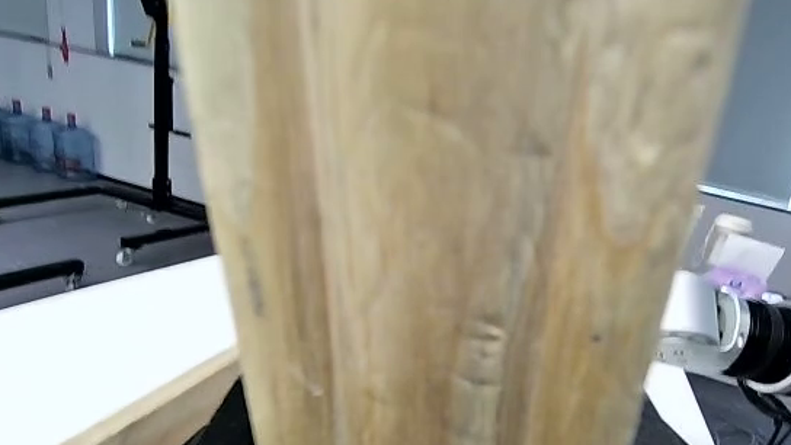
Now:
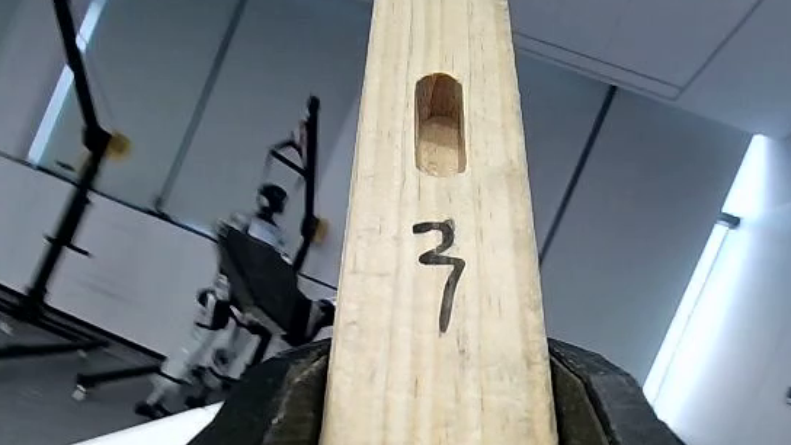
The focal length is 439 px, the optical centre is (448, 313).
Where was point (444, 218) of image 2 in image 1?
moved
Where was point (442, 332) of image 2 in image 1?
moved
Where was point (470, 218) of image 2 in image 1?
moved
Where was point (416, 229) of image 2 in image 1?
moved
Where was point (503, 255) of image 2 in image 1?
moved
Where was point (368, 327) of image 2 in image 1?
moved
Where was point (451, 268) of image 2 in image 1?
moved
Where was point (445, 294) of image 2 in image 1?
moved
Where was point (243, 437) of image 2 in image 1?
on the gripper
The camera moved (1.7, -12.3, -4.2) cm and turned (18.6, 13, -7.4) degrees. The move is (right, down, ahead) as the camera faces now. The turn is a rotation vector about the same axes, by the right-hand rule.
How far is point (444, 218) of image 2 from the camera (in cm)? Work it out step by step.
Match in image 1: it moved, so can't triangulate
Estimated depth ≈ 8.9 cm
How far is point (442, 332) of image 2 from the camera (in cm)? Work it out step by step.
Match in image 1: it moved, so can't triangulate
Estimated depth ≈ 7.8 cm
